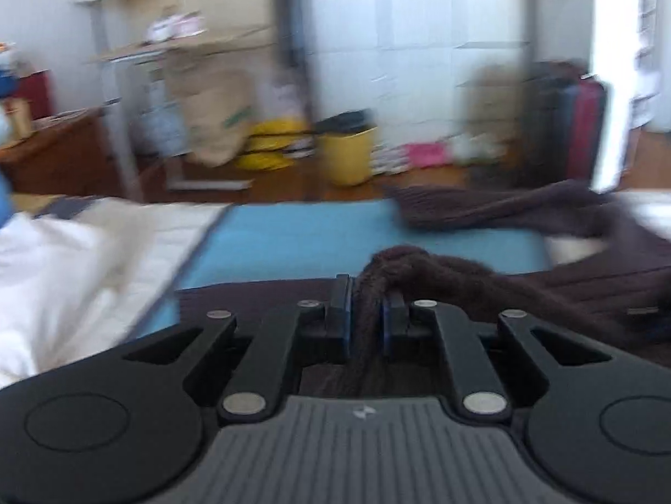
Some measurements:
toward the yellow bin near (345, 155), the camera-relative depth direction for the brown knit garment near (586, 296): farther
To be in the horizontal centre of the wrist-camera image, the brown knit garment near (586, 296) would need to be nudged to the left.
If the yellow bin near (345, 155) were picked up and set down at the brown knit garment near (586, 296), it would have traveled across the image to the right.
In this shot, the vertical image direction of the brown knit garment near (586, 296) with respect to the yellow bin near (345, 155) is down.
